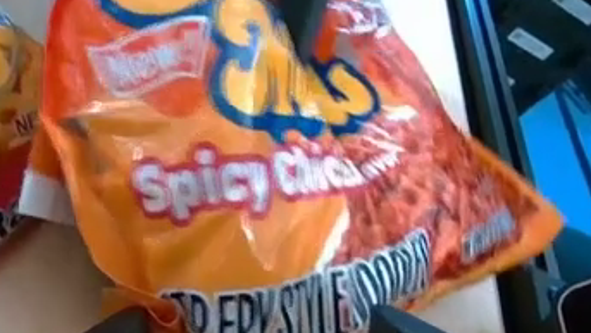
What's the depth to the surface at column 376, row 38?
0.158 metres
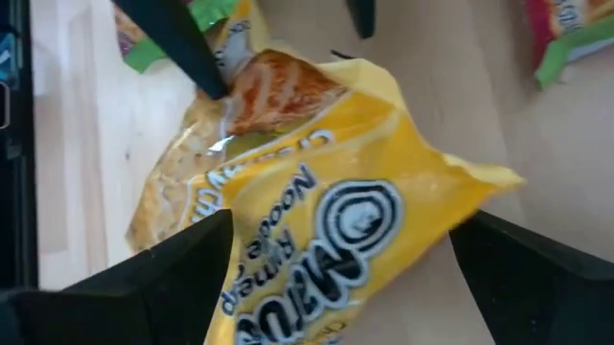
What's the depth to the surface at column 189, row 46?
0.096 metres
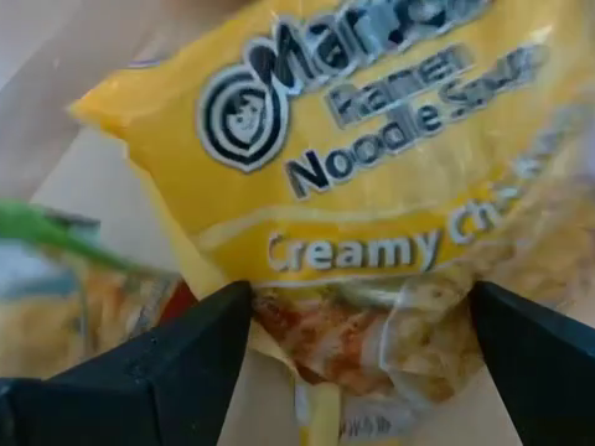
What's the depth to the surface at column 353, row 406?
0.103 metres
